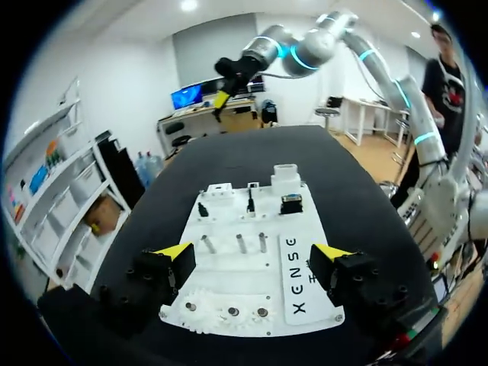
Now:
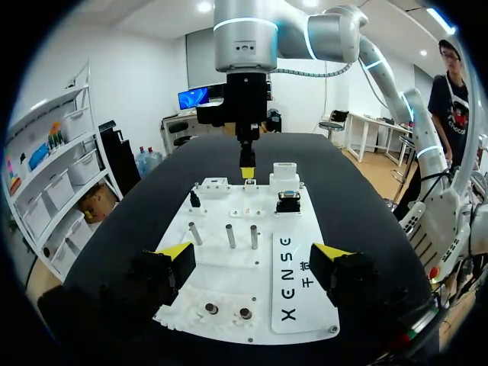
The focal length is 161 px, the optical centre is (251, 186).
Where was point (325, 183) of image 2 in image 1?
[326, 179]
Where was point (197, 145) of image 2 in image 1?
[197, 149]
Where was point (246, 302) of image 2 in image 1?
[261, 301]
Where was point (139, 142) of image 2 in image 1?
[136, 147]
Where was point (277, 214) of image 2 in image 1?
[281, 216]
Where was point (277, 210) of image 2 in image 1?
[282, 212]
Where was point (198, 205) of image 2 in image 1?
[206, 214]
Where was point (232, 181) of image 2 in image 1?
[235, 185]
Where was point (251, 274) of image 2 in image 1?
[263, 275]
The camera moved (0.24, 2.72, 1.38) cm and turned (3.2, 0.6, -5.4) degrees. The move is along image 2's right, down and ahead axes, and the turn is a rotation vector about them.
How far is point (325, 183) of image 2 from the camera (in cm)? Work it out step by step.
Match in image 1: (326, 179)
Lens distortion: too large to triangulate
Estimated depth ≈ 35.5 cm
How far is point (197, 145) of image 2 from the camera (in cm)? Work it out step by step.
Match in image 1: (197, 149)
Lens distortion: small
Corrected for the turn = (197, 149) rotated by (-3.2, -0.6, 5.4) degrees = (199, 153)
Shift in y = 153 − 145 = 8 px, too small to triangulate
Estimated depth ≈ 68.7 cm
